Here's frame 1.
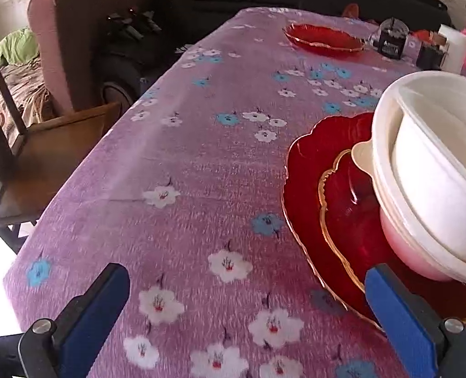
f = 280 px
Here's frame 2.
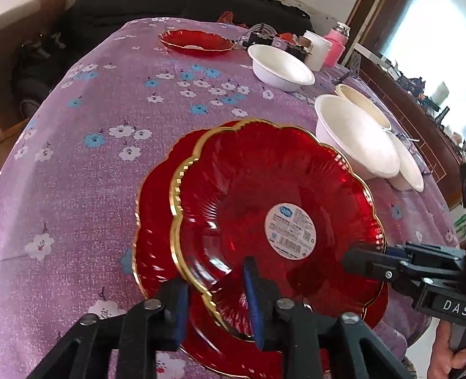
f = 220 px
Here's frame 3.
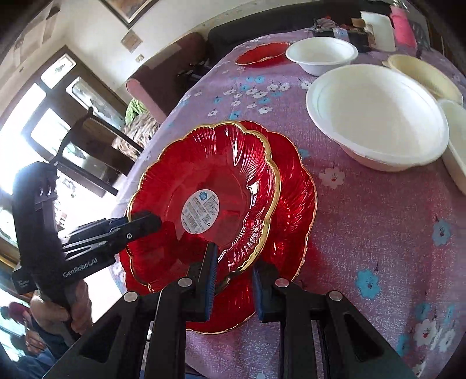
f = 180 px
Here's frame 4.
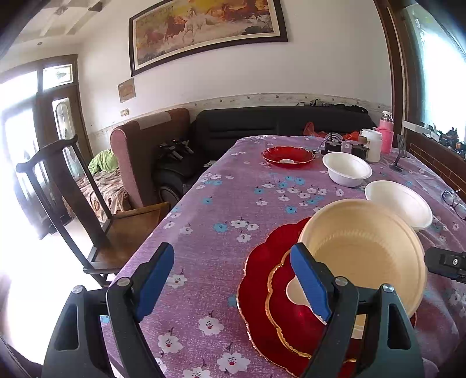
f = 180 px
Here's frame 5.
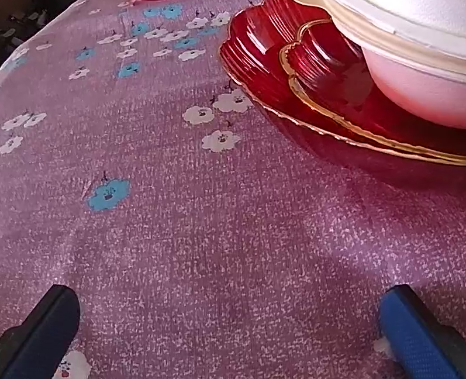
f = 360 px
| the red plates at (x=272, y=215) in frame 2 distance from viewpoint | 6.0 in |
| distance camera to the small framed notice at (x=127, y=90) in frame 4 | 73.2 in |
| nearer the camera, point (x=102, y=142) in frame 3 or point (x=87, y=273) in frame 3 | point (x=87, y=273) in frame 3 |
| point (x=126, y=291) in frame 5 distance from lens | 5.2 in |
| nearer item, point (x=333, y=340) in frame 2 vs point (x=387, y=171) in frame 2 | point (x=333, y=340) in frame 2 |
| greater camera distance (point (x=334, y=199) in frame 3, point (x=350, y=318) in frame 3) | point (x=334, y=199) in frame 3 |
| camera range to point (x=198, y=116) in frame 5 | 8.2 in |
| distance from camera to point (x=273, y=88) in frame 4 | 61.3 in |
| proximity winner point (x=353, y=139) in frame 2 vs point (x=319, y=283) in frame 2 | point (x=319, y=283) in frame 2 |
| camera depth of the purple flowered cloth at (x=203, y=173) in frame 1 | 8.8 in |
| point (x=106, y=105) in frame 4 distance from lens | 80.1 in |
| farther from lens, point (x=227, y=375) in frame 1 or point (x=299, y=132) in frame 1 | point (x=299, y=132) in frame 1 |
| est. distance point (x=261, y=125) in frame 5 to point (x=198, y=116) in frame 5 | 1.6 in |
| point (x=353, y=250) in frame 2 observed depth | 5.2 in |
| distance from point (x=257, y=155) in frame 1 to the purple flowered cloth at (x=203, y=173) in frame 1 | 2.0 in |
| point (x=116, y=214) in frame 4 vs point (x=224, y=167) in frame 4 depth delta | 15.3 in |
